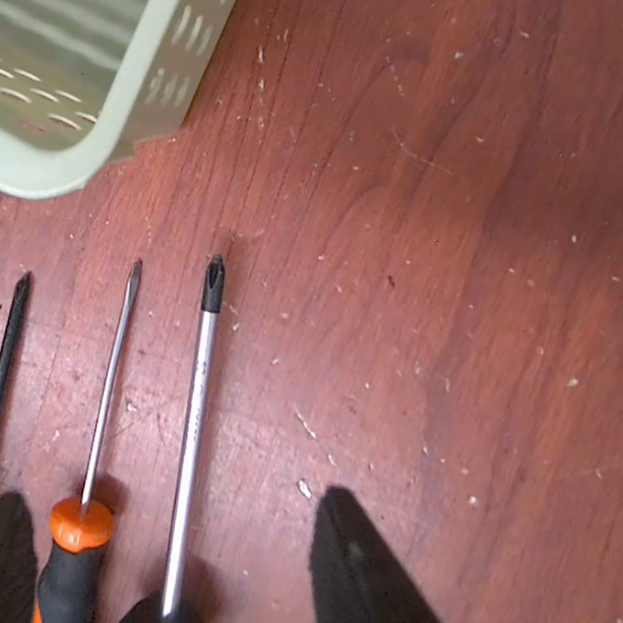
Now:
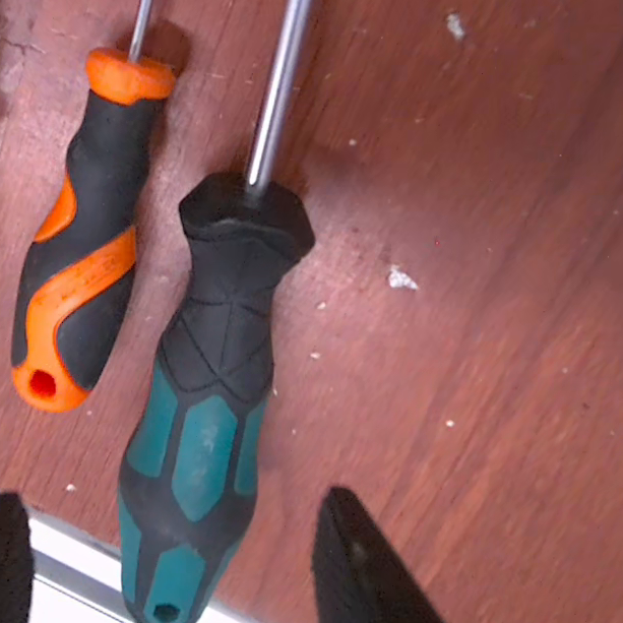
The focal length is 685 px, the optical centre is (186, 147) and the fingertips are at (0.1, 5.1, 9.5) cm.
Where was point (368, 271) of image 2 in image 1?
out of view
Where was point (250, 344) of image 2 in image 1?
out of view
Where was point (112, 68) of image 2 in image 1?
[66, 527]
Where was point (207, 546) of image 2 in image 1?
out of view
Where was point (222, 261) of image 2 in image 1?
out of view
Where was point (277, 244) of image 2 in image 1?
out of view
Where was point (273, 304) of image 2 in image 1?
out of view
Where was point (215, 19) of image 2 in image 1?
[143, 473]
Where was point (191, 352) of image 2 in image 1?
out of view
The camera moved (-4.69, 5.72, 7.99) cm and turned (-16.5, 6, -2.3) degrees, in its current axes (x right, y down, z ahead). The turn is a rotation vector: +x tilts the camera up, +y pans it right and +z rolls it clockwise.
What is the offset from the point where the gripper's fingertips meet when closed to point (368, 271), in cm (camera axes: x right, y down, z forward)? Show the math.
Match in image 1: out of view, so can't triangulate
Estimated depth ≈ 16.1 cm
Right of the camera ≈ 4.3 cm
Down from the camera ≈ 2.7 cm
Offset = (right, down, depth) − fingertips = (4.3, 2.7, 16.1) − (0.1, 5.1, 9.5) = (4.2, -2.4, 6.6) cm
Between the fingers? no
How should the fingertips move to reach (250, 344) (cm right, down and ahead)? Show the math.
Match in image 1: out of view, so can't triangulate
Estimated depth ≈ 14.6 cm
Right of the camera ≈ 1.4 cm
Down from the camera ≈ 3.9 cm
Offset = (right, down, depth) − fingertips = (1.4, 3.9, 14.6) − (0.1, 5.1, 9.5) = (1.3, -1.2, 5.1) cm
Between the fingers? no
